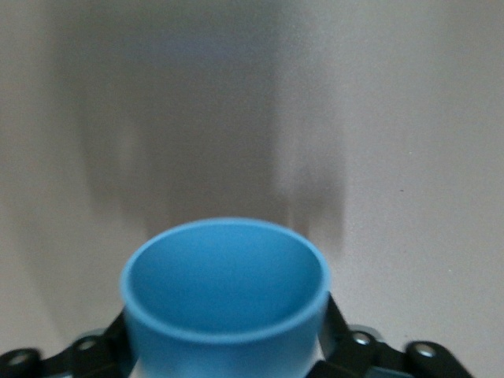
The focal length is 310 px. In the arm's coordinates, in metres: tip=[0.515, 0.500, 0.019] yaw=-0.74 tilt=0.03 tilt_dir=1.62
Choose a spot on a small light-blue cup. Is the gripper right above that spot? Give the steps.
Small light-blue cup: pixel (226, 294)
Spot straight below the gripper: (233, 301)
Gap right in the picture: about -0.002 m
Gap up in the picture: about 0.009 m
Picture right, in the arm's axes = (cos(yaw), sin(yaw)) = (cos(-0.74), sin(-0.74)) = (0.738, -0.674)
Picture up, in the arm's axes = (-sin(yaw), cos(yaw)) = (0.674, 0.738)
Move = gap right * picture right + gap up * picture up = -0.002 * (0.738, -0.674) + 0.009 * (0.674, 0.738) = (0.005, 0.008) m
New position = tip + move = (0.515, 0.500) + (0.005, 0.008) = (0.520, 0.508) m
Length of the move = sqrt(0.005^2 + 0.008^2) = 0.009 m
Lined up (within 0.02 m)? 0.009 < 0.02, so yes
